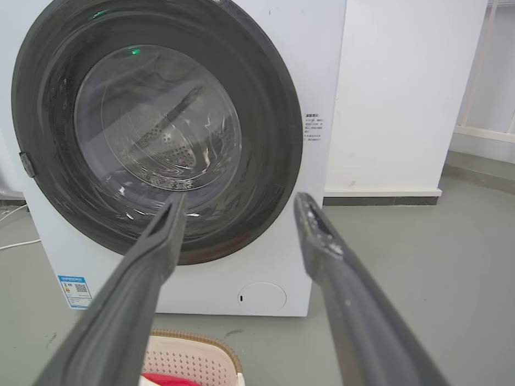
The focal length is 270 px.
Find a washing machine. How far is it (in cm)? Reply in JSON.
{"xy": [160, 87], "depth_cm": 46.6}
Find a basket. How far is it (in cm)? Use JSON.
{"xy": [189, 356], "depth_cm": 51.6}
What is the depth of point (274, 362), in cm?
59.7
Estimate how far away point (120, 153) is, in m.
0.530
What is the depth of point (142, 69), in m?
0.446
